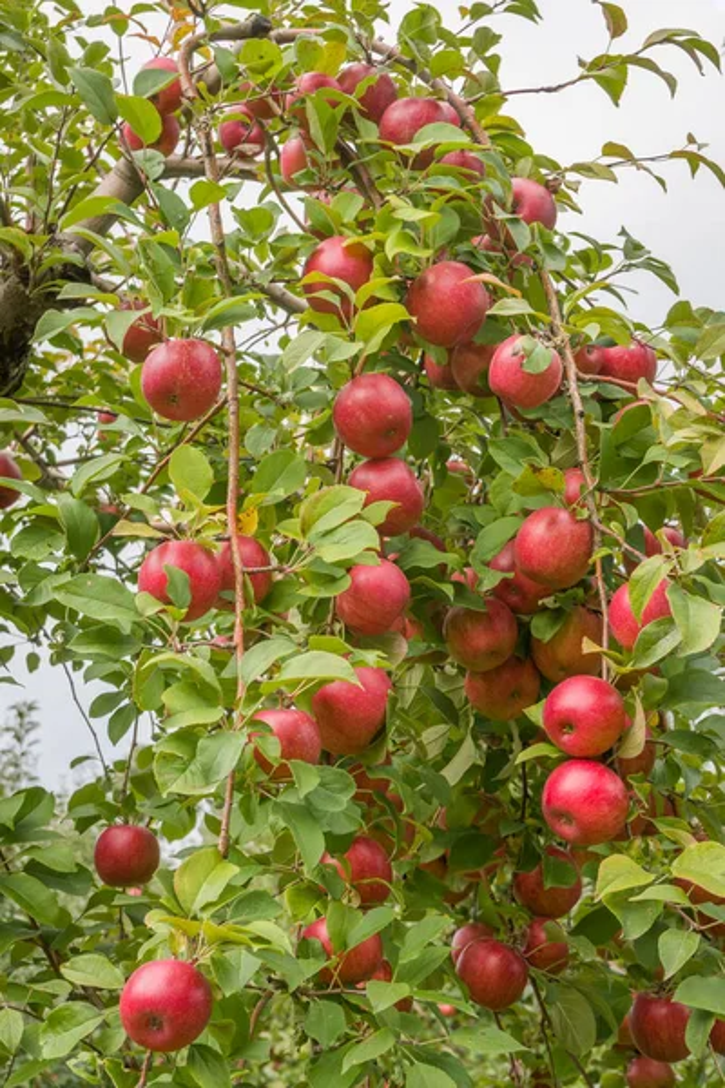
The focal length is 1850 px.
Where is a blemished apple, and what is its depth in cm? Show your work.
Location: (165, 1005)
Opposite edges: (136, 1043), (194, 967)
Span in pixels = √((194 − 136)² + (1043 − 967)²) = 96 px
True span ≈ 7.5 cm
Distance = focal length × true span ÷ span in pixels = 1850 × 7.5 ÷ 96 = 144.5 cm
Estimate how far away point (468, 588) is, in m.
1.935
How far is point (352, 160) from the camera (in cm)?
215.8
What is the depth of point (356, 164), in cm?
209.5
